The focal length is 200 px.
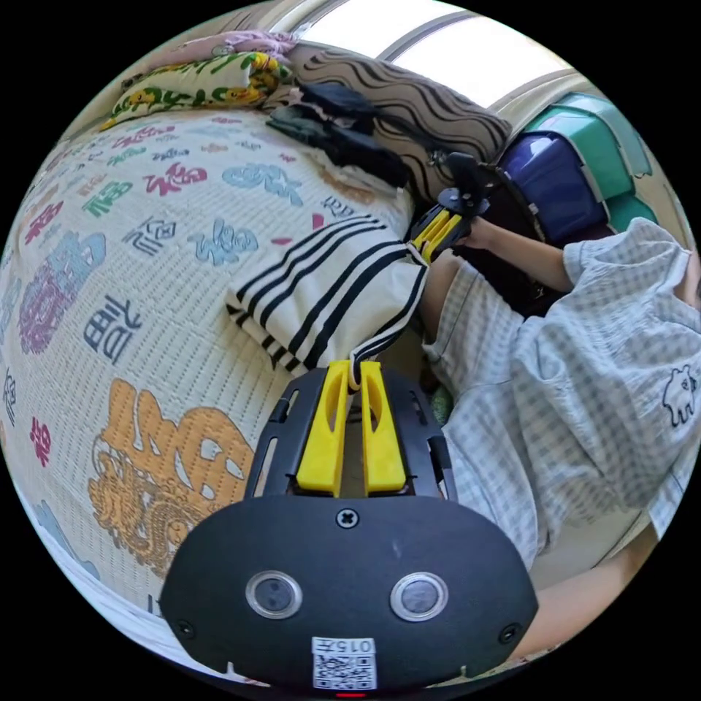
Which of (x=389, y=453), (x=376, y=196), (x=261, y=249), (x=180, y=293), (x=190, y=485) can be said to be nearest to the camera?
(x=389, y=453)

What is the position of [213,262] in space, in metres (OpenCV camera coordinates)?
(-0.178, -0.121, 0.207)

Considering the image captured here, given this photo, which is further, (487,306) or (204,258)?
(487,306)

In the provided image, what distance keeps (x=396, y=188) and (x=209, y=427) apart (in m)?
0.86

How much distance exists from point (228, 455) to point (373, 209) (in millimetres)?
618

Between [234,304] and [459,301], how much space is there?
1.298 feet

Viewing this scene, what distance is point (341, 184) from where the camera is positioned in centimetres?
45.4

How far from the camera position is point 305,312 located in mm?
179

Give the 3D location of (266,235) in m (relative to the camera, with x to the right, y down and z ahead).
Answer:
(-0.134, -0.187, 0.264)

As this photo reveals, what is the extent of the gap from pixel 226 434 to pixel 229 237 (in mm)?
257

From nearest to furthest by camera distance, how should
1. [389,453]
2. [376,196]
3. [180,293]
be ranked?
[389,453] → [180,293] → [376,196]

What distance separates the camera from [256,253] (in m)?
0.25

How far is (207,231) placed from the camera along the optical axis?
0.693ft

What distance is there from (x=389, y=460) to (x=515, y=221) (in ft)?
3.22

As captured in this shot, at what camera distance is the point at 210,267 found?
204mm

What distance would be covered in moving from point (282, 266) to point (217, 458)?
210mm

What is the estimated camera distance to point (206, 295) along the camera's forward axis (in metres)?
0.19

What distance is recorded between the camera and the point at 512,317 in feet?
1.12

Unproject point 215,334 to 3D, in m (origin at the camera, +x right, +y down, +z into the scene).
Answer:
(-0.150, -0.025, 0.190)

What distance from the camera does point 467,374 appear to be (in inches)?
13.47

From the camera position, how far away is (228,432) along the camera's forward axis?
0.552 ft

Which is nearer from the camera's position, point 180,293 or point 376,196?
point 180,293

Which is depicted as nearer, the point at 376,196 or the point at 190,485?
the point at 190,485
